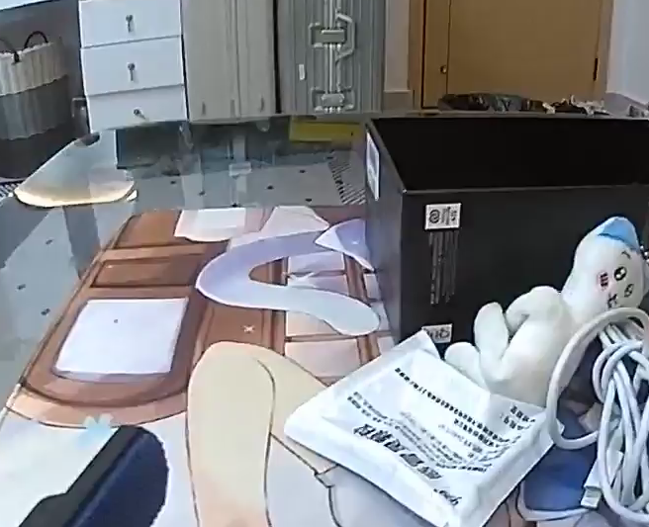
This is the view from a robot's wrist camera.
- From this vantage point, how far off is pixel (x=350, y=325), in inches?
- It's 10.7 in away.
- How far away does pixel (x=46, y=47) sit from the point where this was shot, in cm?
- I'd estimate 184.3 cm.
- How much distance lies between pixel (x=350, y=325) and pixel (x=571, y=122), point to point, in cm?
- Roughly 17.2 cm.
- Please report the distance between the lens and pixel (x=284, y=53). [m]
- Close to 1.867 m.
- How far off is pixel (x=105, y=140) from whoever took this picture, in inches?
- Depth: 23.9 in.
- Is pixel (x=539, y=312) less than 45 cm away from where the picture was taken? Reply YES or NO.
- YES
